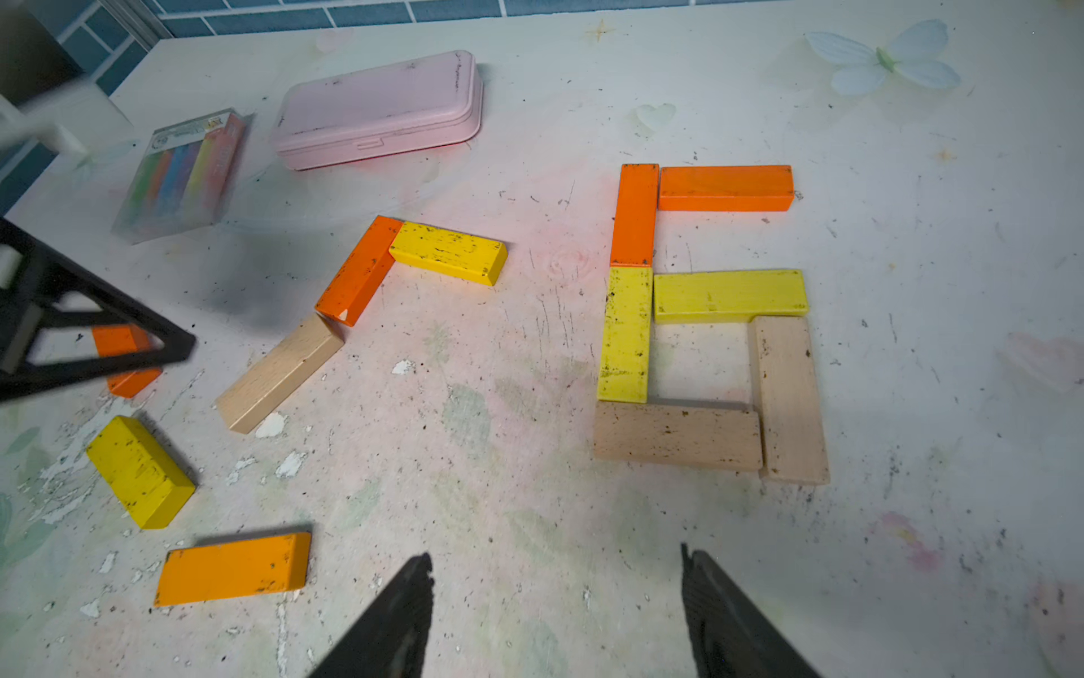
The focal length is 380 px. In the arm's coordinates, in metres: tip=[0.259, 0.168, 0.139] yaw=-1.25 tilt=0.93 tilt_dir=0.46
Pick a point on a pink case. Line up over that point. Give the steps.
Pink case: pixel (379, 109)
Where the gripper would land: (590, 561)
Gap right in the image: about -0.176 m
Gap up in the image: about 0.340 m
Image right, in the arm's axes = (cos(yaw), sin(yaw)) = (cos(-1.25), sin(-1.25)) = (0.315, -0.949)
Image up, in the arm's axes = (-sin(yaw), cos(yaw)) = (0.949, 0.315)
Move = gap right * image right + gap up * image up = -0.176 * (0.315, -0.949) + 0.340 * (0.949, 0.315) = (0.267, 0.274) m
Target = tip + move = (0.259, 0.168) + (0.267, 0.274) = (0.526, 0.442) m
Distance to move = sqrt(0.267^2 + 0.274^2) = 0.383 m
Lined up before moving (within 0.02 m)? 0.383 >= 0.02, so no
